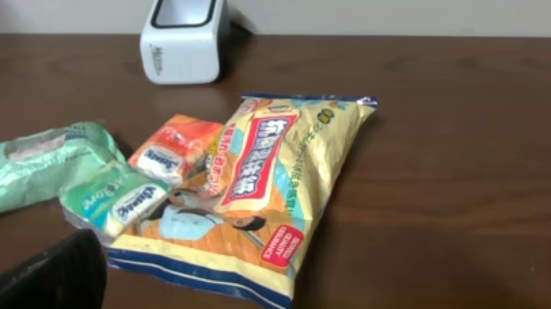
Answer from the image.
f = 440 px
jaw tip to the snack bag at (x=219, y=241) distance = 19.5 centimetres
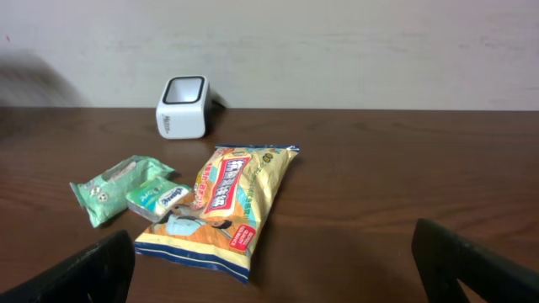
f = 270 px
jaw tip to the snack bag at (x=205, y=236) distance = 17.5 centimetres
